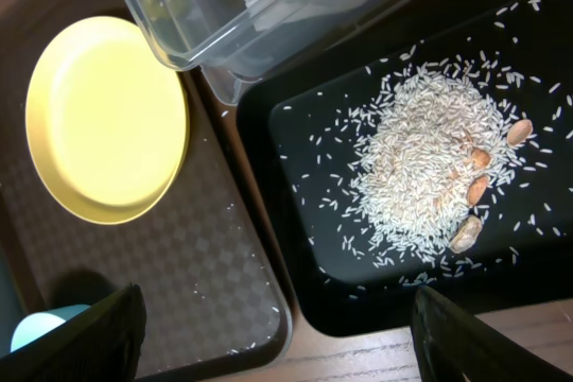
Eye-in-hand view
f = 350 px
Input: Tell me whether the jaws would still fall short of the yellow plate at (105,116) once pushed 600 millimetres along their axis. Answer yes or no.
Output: No.
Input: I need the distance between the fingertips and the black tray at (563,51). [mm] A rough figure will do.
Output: 244 millimetres.
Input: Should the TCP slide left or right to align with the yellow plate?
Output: Left.
